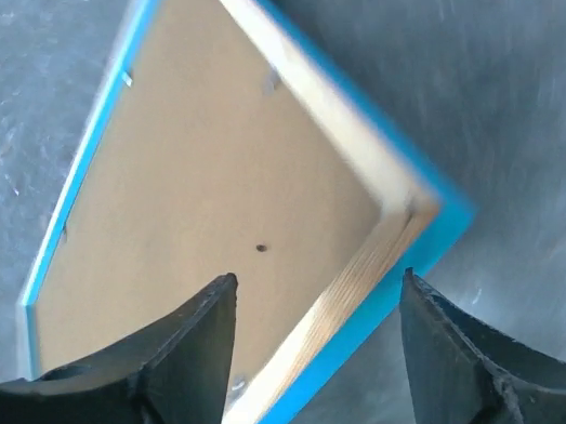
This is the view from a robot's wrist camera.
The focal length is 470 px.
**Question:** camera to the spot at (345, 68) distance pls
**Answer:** The camera is 30.4 centimeters from the spot at (345, 68).

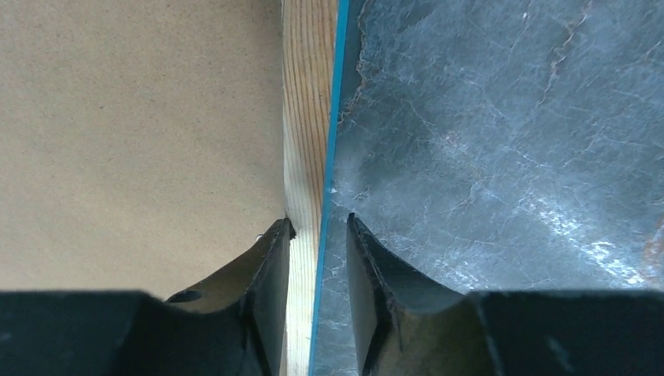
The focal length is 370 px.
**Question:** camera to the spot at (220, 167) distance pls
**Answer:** The camera is 16.1 centimeters from the spot at (220, 167).

